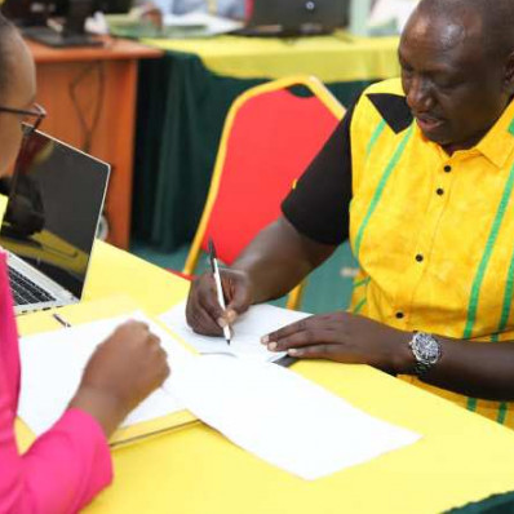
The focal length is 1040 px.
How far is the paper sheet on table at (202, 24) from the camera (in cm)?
460.9
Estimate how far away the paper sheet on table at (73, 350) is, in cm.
137.6
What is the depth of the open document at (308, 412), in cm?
129.7
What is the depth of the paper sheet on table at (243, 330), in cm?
156.2
